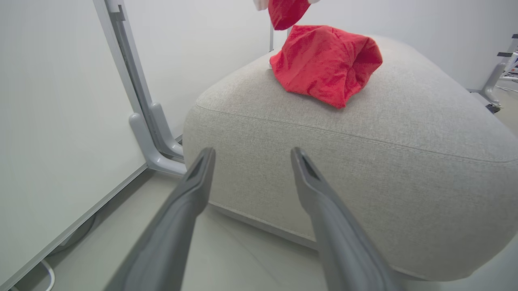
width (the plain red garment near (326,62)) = 163 mm
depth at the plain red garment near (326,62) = 278 mm
